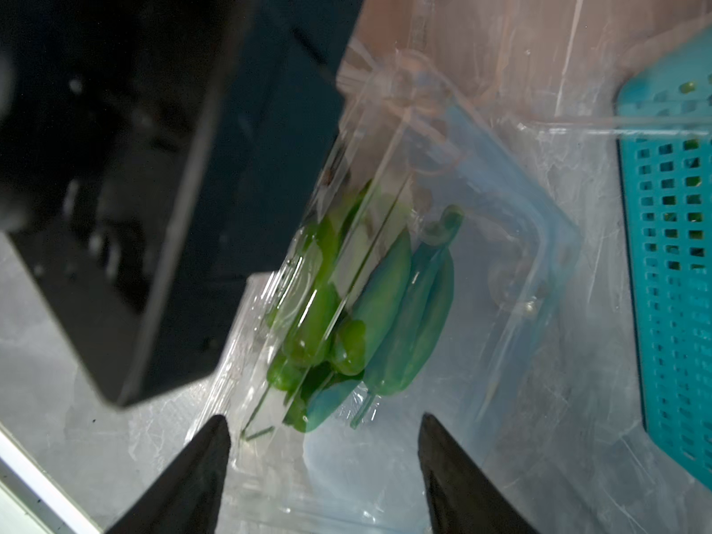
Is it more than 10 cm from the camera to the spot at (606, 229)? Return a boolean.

true

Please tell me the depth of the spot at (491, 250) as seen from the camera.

22.8 cm

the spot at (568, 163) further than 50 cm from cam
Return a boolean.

false

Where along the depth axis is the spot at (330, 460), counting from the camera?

20.4 cm

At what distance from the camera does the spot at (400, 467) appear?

22.1 cm

